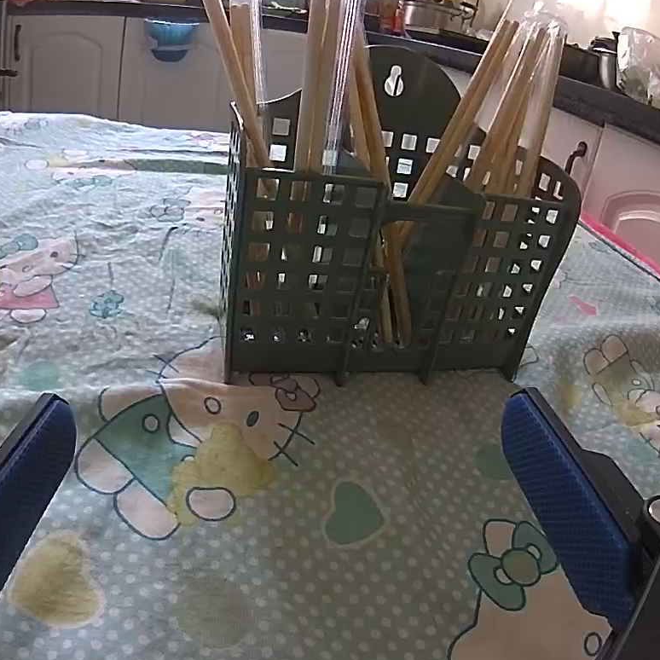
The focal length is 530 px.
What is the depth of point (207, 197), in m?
0.465
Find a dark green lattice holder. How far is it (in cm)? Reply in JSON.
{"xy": [303, 283], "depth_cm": 23.9}
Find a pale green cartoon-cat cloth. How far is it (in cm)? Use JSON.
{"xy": [274, 583], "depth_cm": 15.4}
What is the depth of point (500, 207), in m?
0.235
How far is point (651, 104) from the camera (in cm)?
57.6
